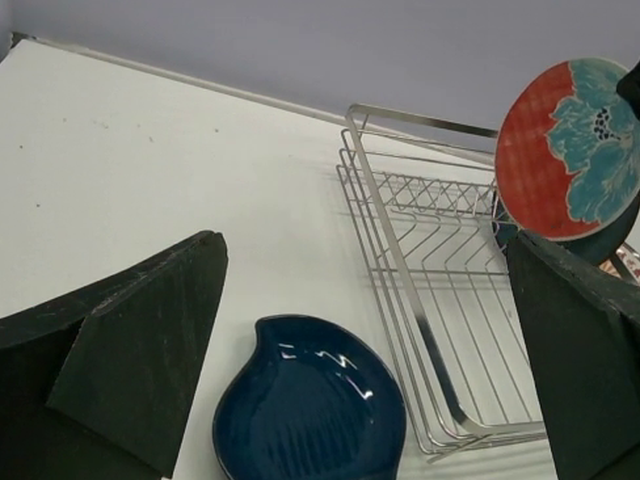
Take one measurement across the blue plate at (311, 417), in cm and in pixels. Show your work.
Actual size: about 15.2 cm
Edges: (219, 403), (403, 403)
Size in pixels = 403 - 219 = 184 px
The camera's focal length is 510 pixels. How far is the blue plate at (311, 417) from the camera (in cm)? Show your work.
Distance = focal length * actual size / size in pixels = 510 * 15.2 / 184 = 42.1 cm
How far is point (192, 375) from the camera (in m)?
0.125
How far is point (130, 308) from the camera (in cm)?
9.6
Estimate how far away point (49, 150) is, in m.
0.529
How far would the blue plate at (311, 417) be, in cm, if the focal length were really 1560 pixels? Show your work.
Distance = focal length * actual size / size in pixels = 1560 * 15.2 / 184 = 128.9 cm
